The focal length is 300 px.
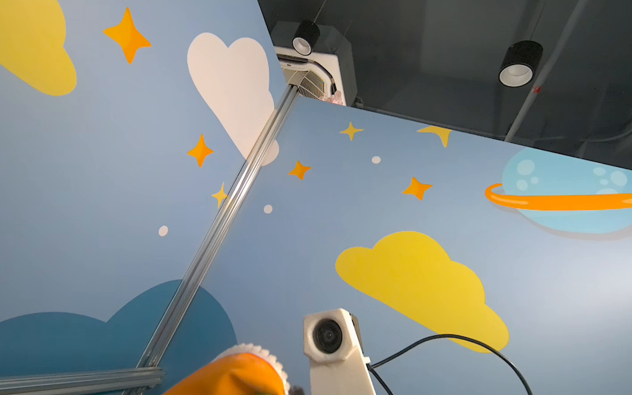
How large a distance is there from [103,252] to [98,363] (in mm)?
236

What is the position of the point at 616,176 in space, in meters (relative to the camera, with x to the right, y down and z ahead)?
(0.558, -0.033, 0.646)

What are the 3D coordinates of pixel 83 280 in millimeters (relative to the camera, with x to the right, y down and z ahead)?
(-416, 138, 481)

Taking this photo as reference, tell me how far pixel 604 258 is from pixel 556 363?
7.77 inches

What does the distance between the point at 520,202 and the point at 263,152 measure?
578 mm

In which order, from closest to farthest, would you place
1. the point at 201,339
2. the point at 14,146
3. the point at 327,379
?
the point at 327,379, the point at 14,146, the point at 201,339

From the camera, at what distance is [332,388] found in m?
0.193

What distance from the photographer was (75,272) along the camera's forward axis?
46.5 centimetres

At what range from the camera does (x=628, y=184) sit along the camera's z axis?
0.637 meters

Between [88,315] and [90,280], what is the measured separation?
2.75 inches

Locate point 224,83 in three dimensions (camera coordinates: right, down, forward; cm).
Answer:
(-20.2, -22.5, 64.9)

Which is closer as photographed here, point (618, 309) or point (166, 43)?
point (166, 43)

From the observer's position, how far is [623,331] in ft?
1.792

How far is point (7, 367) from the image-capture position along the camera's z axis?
40.3 centimetres

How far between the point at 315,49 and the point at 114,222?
1.732 meters

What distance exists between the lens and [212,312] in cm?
67.9

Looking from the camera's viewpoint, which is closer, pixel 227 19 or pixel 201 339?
pixel 227 19

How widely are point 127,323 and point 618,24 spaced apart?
264.0 centimetres

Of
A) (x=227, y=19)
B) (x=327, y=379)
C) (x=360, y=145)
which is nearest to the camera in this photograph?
(x=327, y=379)

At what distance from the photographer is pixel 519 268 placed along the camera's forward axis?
0.609m

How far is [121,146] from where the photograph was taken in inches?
18.99

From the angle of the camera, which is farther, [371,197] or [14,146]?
[371,197]

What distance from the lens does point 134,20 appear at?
1.497ft
